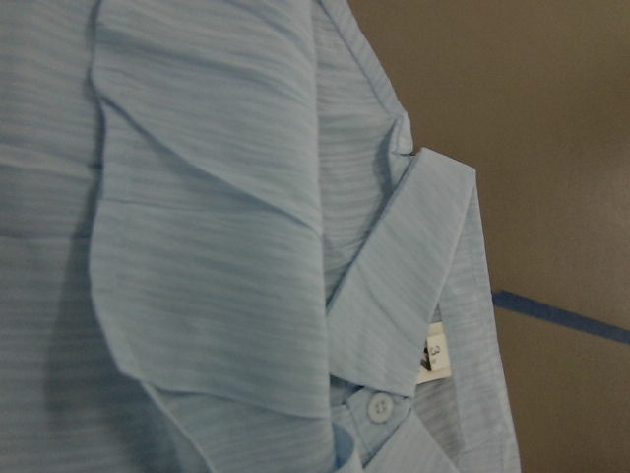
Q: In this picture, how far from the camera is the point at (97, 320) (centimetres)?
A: 13.9 centimetres
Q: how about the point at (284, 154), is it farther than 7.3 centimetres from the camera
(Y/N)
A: Y
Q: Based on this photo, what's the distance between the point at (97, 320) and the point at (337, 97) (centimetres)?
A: 13.8 centimetres
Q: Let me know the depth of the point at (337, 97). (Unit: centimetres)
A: 21.0 centimetres
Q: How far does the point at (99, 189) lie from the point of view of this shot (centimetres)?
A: 14.5 centimetres
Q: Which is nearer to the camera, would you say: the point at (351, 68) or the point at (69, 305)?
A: the point at (69, 305)
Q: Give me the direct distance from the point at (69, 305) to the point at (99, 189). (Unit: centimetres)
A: 3.7 centimetres
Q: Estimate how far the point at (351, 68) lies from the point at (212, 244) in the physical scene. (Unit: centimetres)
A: 11.3 centimetres
